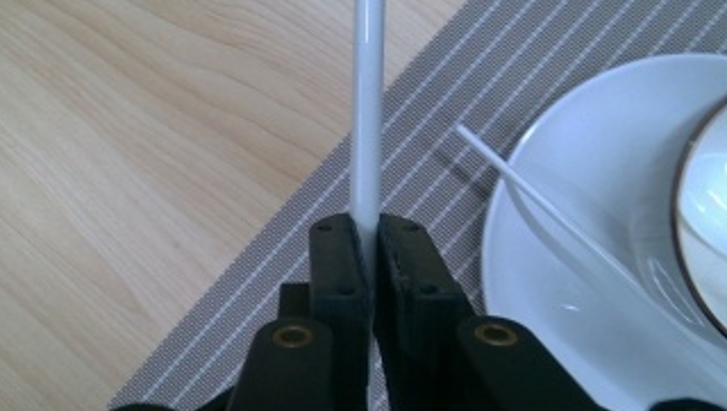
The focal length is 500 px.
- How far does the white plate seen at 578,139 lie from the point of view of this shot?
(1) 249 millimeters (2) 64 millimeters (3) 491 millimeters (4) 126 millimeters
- (1) 249 millimeters
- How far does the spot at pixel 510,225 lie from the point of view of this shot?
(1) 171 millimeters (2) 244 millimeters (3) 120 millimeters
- (2) 244 millimeters
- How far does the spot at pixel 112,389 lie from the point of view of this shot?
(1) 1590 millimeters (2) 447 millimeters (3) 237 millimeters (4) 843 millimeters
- (3) 237 millimeters
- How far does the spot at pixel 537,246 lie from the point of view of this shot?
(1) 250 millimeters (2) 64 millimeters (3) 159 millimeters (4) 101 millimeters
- (1) 250 millimeters
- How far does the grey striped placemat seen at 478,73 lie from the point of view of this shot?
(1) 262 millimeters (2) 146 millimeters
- (1) 262 millimeters
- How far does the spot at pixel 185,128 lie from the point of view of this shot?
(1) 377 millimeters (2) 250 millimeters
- (2) 250 millimeters
